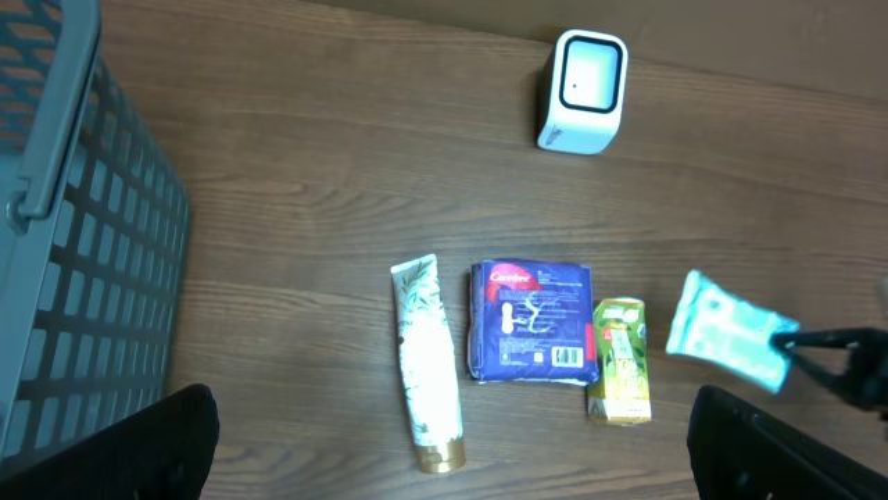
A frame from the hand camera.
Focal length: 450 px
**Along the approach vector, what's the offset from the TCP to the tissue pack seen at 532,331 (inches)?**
About 12.0in.

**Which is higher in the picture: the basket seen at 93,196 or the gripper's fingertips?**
In the picture, the basket seen at 93,196 appears higher than the gripper's fingertips.

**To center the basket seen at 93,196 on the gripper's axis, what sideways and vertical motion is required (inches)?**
Go 8.7in to the left and 0.8in down.

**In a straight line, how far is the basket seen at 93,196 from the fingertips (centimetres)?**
That's about 29.6cm.

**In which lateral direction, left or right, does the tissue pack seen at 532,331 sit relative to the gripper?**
Easy: right.

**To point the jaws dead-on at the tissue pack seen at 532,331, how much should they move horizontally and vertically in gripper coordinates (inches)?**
Go 3.4in to the right and 8.0in down.

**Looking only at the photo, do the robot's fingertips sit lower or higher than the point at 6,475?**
In the photo, the robot's fingertips appear higher than the point at 6,475.

